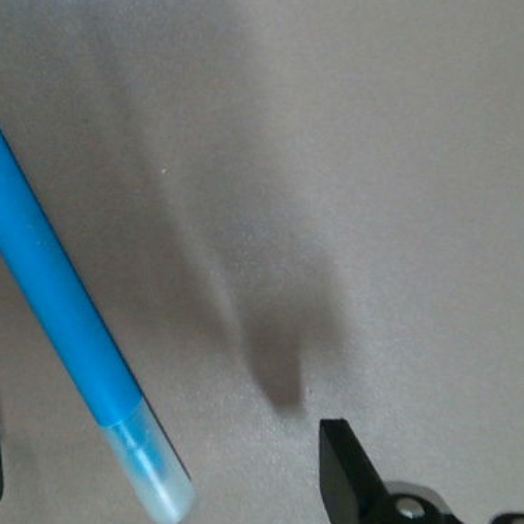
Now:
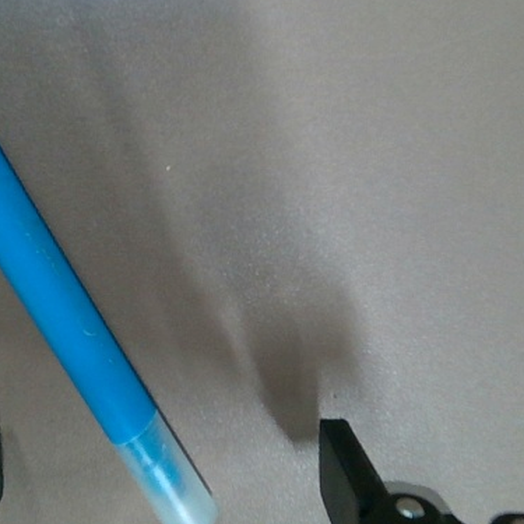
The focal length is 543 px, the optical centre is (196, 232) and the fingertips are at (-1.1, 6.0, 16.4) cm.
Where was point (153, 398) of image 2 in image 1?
[140, 386]
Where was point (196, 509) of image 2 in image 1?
[175, 491]
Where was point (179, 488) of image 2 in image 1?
[160, 471]
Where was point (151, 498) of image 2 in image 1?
[133, 479]
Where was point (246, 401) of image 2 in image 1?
[227, 393]
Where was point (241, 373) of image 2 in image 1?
[223, 366]
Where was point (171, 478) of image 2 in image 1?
[153, 461]
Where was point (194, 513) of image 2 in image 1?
[173, 495]
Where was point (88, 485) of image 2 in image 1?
[75, 465]
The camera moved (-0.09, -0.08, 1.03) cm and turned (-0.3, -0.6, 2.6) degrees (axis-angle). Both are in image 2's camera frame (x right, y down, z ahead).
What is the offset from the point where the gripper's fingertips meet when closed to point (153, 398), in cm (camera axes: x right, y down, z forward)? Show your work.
In image 1: (140, 386)
Lens distortion: small
With the camera's turn undone = (140, 386) rotated by (0.3, 0.6, -2.6) degrees = (153, 385)
Parallax in y = 385 - 398 = -13 px
Pixels from centre = 385 - 232 = 153 px
Depth = (focal length · move down - pixels from centre · move ahead) / parallax = (543 · (-0.08) - 153 · 1.03) / (-13) = (-43.44 - 157.59) / (-13) = -201.03 / (-13) = 15.5 cm
Right of the camera = (x - centre x) · depth / focal length = (153 - 196) · 15.5 / 543 = -1.2 cm
Down from the camera = (y - centre y) · depth / focal length = (398 - 232) · 15.5 / 543 = 4.7 cm
Offset = (right, down, depth) - fingertips = (-1.2, 4.7, 15.5) - (-1.1, 6.0, 16.4) = (-0.1, -1.3, -0.9) cm
Between the fingers? maybe
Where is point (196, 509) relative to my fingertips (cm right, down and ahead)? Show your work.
In image 1: (175, 491)
Lens distortion: small
With the camera's turn undone = (175, 491) rotated by (0.3, 0.6, -2.6) degrees = (192, 488)
Parallax in y = 488 - 509 = -21 px
Pixels from centre = 488 - 232 = 256 px
Depth = (focal length · move down - pixels from centre · move ahead) / parallax = (543 · (-0.08) - 256 · 1.03) / (-21) = (-43.44 - 263.68) / (-21) = -307.12 / (-21) = 14.6 cm
Right of the camera = (x - centre x) · depth / focal length = (196 - 196) · 14.6 / 543 = 0.0 cm
Down from the camera = (y - centre y) · depth / focal length = (509 - 232) · 14.6 / 543 = 7.4 cm
Offset = (right, down, depth) - fingertips = (0.0, 7.4, 14.6) - (-1.1, 6.0, 16.4) = (1.1, 1.4, -1.8) cm
Between the fingers? maybe
